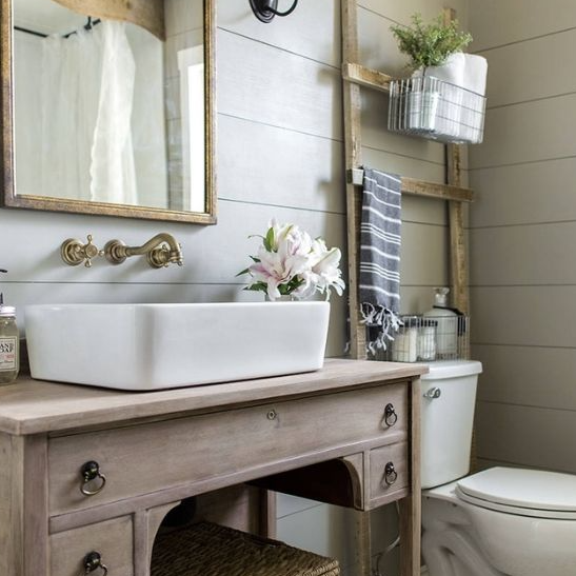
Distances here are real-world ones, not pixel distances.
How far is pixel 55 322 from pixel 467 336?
1.50 meters

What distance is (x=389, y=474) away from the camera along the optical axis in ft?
5.23

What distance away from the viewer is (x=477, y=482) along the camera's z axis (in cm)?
205

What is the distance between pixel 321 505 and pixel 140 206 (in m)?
0.98

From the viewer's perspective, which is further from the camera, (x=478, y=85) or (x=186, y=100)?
(x=478, y=85)

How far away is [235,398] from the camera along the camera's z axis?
122 centimetres

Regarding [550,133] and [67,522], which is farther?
[550,133]

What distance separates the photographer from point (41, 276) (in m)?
1.47

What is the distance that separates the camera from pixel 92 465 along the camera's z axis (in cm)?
106

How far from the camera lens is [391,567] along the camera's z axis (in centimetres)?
229

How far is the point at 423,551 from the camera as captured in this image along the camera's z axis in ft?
7.34

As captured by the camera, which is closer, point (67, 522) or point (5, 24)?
point (67, 522)

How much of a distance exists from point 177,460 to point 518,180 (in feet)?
5.84

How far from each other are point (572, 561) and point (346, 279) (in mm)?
945

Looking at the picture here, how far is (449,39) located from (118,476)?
65.0 inches

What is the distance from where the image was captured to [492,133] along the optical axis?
260cm

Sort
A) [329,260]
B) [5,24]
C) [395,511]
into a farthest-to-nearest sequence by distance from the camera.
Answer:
[395,511] → [329,260] → [5,24]

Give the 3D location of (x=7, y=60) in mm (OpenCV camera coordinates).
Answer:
(-514, -417, 1404)

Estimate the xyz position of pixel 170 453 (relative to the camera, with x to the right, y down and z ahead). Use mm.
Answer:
(-183, 258, 1162)

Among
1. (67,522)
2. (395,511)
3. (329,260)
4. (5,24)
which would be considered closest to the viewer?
(67,522)

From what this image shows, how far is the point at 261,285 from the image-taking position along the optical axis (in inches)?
66.0

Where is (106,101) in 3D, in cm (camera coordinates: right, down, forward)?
(-38, -39, 159)

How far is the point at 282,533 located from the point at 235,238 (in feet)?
2.56
